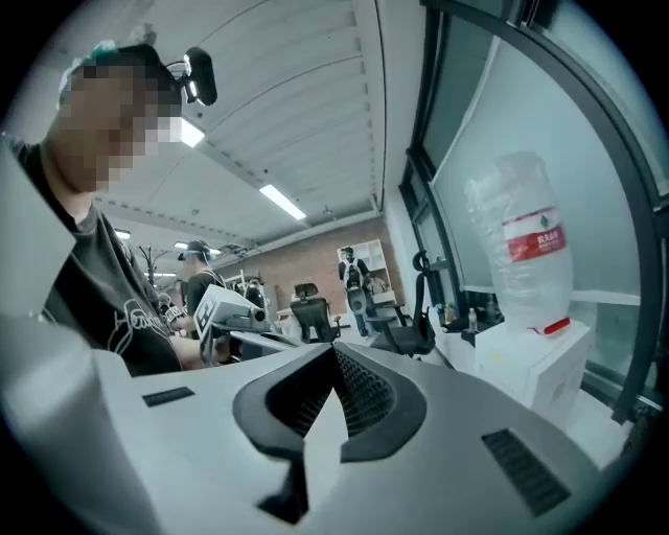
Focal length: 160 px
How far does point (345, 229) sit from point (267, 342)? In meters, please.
4.05 meters
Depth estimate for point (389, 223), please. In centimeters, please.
Close to 343 centimeters.
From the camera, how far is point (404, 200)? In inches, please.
111 inches.
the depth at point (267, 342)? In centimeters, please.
15 centimeters from the camera.
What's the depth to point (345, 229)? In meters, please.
It's roughly 4.05 meters from the lens.
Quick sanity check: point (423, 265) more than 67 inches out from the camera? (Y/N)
N
